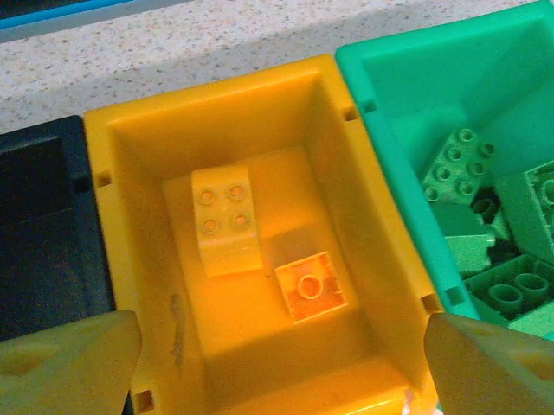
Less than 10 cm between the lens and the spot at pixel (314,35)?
no
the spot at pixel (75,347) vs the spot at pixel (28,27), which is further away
the spot at pixel (28,27)
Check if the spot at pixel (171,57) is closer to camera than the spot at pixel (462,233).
no
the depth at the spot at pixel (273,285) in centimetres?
approximately 20.5 cm
